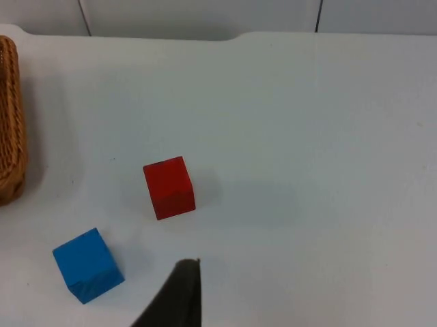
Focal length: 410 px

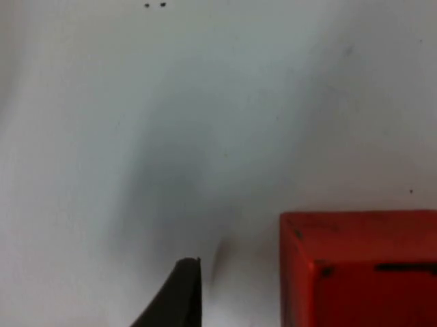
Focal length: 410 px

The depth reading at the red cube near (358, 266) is 82 millimetres.
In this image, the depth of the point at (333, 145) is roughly 126 millimetres.
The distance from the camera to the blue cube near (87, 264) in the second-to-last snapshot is 419 millimetres.
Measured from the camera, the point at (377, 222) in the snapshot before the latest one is 487 millimetres away.
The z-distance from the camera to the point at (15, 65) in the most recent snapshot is 127 millimetres.
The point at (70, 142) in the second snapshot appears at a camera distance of 129 millimetres.
